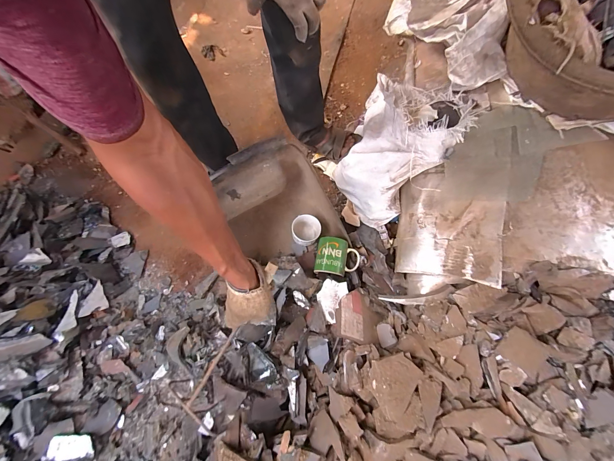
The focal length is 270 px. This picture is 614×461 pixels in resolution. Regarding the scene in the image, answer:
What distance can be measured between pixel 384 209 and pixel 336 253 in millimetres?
184

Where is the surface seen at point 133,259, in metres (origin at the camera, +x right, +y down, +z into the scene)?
(-0.504, 0.084, 0.795)

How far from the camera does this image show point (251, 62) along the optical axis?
1.072 meters

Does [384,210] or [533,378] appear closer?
[533,378]

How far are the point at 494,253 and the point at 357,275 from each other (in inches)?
12.38

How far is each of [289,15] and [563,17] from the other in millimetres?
553

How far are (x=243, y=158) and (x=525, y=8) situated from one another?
2.085 ft

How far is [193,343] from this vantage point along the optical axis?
647 mm

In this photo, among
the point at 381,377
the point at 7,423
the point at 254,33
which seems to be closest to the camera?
the point at 381,377

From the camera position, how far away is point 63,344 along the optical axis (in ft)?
2.126

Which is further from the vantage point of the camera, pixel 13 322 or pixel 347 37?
pixel 347 37

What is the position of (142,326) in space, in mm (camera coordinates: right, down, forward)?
(-423, 246, 702)

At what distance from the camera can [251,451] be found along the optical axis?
1.638 ft

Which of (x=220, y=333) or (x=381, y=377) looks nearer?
(x=381, y=377)

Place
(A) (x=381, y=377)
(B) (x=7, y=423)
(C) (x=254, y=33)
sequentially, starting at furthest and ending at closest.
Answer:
(C) (x=254, y=33) → (B) (x=7, y=423) → (A) (x=381, y=377)

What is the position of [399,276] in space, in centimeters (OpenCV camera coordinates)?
(24.2, 12.0, 71.9)

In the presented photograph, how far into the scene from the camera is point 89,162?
876 mm

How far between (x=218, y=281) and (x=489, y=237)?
2.270 ft

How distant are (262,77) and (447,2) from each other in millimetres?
635

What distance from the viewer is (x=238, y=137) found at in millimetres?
960

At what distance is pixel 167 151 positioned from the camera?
317 mm

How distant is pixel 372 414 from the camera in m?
0.513

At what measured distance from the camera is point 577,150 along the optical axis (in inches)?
26.23
